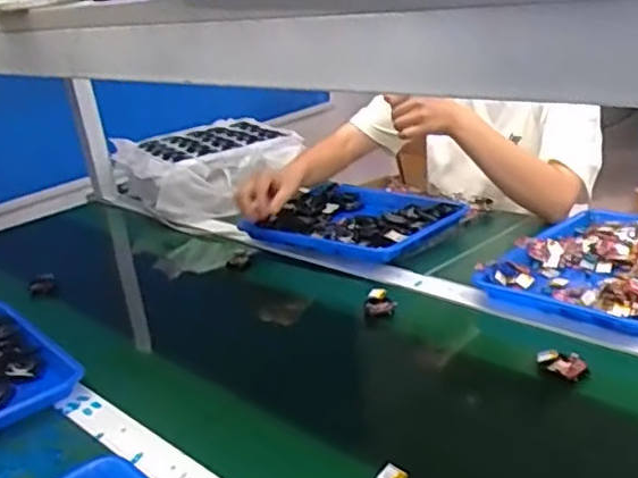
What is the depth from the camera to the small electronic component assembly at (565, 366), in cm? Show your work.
Edge pixels: (536, 355), (588, 372)
Real size parallel to the image plane ≈ 5.9 cm
Size in pixels = √((588 − 536)² + (372 − 355)²) = 55 px
Focal length ≈ 720 px
Depth = focal length × real size / size in pixels = 720 × 5.9 / 55 = 77.2 cm
